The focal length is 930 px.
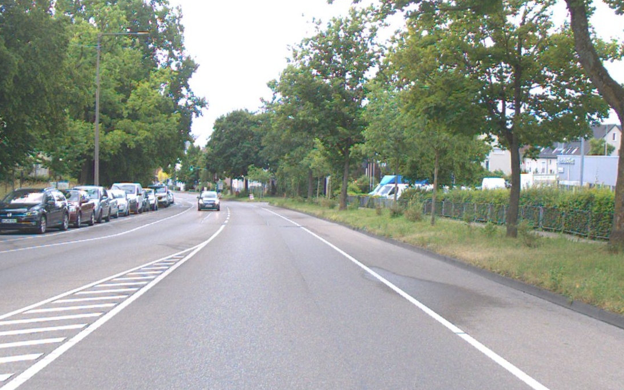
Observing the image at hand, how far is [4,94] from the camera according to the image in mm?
42522

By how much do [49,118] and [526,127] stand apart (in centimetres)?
2615

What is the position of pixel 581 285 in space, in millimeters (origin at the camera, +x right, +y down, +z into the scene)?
(3936, 1255, 13665)

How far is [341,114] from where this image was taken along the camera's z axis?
56.6m

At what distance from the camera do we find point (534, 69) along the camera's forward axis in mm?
24492

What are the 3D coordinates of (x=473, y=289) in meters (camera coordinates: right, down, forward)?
(2.64, 1.47, 15.29)

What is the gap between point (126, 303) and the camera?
41.4 feet

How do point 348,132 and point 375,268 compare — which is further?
point 348,132

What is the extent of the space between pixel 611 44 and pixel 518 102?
2.97 m

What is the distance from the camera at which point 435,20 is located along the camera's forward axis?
21466 millimetres

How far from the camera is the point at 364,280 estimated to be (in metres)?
16.2

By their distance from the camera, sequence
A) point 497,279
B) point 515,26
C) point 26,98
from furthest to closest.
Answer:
point 26,98
point 515,26
point 497,279

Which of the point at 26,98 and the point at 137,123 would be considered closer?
the point at 26,98

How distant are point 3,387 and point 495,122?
62.2 feet

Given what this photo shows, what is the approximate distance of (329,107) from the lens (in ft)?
189

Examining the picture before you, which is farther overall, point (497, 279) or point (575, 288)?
point (497, 279)

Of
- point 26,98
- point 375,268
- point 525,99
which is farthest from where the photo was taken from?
point 26,98

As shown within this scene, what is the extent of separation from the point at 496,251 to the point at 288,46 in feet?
132

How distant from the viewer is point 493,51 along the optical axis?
24254 mm

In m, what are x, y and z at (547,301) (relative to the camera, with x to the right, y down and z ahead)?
(3.43, 1.48, 13.60)

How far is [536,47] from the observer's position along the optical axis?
2531 cm

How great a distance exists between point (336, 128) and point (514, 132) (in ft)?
102

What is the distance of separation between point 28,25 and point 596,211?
26793mm
